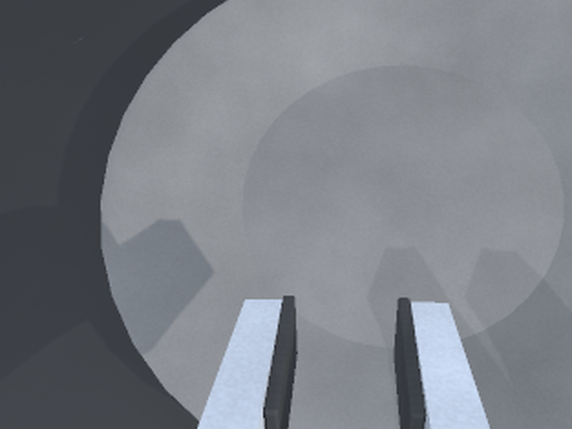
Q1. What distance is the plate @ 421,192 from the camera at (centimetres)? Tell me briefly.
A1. The plate @ 421,192 lies at roughly 18.0 cm from the camera.

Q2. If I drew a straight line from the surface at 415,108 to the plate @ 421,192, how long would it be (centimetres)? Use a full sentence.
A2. The distance of the surface at 415,108 from the plate @ 421,192 is about 3.3 cm.

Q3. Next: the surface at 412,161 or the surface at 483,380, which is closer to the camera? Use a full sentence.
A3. Of the surface at 412,161 and the surface at 483,380, the lower depth value goes to the surface at 483,380.

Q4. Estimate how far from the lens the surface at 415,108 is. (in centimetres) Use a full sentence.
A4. Along the camera's viewing axis, the surface at 415,108 is 19.5 cm out.

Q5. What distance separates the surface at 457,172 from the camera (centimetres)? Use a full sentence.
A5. By my estimate, the surface at 457,172 is 18.2 cm from the camera.

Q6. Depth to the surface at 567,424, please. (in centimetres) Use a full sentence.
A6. Along the camera's viewing axis, the surface at 567,424 is 13.1 cm out.

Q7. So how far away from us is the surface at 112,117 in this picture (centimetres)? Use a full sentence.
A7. Relative to the camera, the surface at 112,117 sits at a depth of 21.7 cm.

